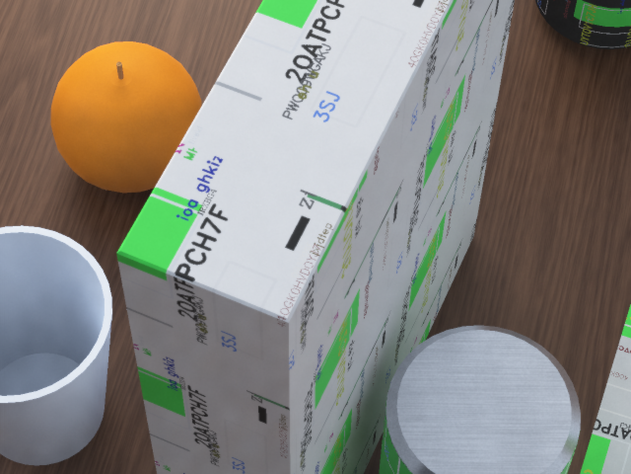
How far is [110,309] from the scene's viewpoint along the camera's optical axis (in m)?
0.702

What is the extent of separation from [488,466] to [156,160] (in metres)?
0.233

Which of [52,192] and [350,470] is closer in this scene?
[350,470]

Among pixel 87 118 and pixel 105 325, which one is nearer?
pixel 105 325

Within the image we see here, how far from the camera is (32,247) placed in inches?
28.63

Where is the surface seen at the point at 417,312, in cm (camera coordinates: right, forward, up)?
(4.3, 73.7, -3.2)

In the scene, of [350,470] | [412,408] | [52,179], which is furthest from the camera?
[52,179]

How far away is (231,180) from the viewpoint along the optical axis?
512 mm

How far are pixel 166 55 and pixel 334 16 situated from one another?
27.9 cm

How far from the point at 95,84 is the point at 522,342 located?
0.239m

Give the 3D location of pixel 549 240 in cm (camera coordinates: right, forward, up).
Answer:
(11.0, 82.6, -0.2)

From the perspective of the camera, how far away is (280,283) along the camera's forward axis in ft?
1.624

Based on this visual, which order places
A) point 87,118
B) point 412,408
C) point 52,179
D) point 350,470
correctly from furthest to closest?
point 52,179 > point 87,118 > point 350,470 > point 412,408

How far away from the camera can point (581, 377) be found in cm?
79.0

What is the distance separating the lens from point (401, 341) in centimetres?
72.4

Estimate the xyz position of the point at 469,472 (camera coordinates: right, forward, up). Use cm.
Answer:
(5.7, 64.9, -8.7)

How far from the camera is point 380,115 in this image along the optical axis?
20.62 inches

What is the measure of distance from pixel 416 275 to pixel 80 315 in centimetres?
15.4

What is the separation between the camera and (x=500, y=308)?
80.8 cm

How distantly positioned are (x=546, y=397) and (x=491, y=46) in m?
0.134

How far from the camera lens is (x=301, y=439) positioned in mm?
581

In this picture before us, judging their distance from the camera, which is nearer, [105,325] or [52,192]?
[105,325]

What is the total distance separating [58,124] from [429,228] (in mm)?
207
